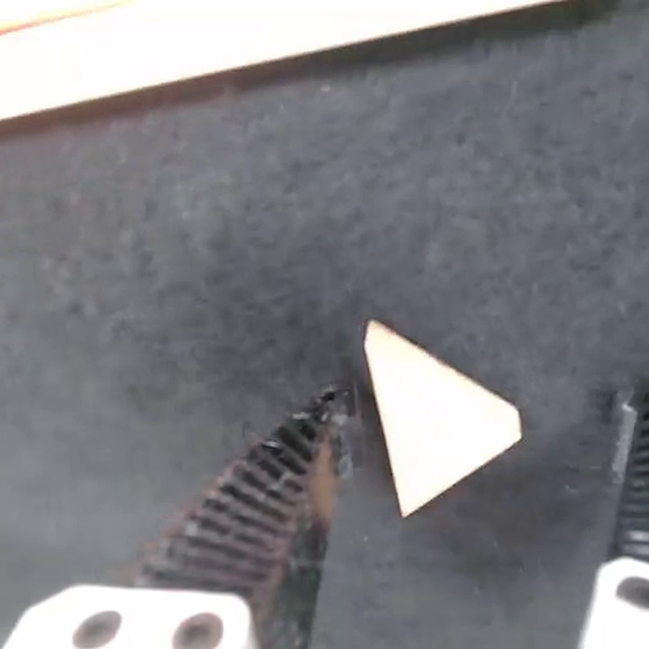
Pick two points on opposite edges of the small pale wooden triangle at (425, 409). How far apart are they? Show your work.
Physical size: about 2.3 cm
Edges: (380, 420), (495, 394)
Apparent size = sqrt((495 - 380)^2 + (420 - 394)^2) = 118 px
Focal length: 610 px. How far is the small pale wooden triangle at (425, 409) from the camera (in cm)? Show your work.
Distance = focal length * physical size / apparent size = 610 * 2.3 / 118 = 11.9 cm
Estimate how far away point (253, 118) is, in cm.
9.6
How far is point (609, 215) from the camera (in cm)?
9.8
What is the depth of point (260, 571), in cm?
8.2
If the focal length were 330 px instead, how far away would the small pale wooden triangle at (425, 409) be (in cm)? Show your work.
Distance = focal length * physical size / apparent size = 330 * 2.3 / 118 = 6.4 cm
